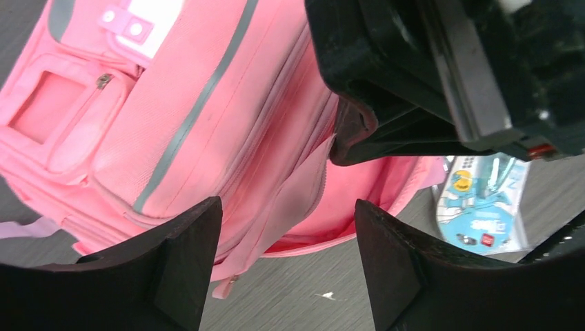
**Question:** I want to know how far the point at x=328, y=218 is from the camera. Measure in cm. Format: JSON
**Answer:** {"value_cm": 30.2}

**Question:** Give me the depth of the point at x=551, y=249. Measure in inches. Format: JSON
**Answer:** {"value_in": 12.2}

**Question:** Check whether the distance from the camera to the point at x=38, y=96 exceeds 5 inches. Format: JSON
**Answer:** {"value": true}

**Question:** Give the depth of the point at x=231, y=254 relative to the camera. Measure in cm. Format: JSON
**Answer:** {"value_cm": 16.8}

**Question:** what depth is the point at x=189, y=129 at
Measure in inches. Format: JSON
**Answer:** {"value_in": 7.9}

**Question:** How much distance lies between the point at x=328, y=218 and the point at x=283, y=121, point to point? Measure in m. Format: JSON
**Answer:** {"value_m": 0.149}

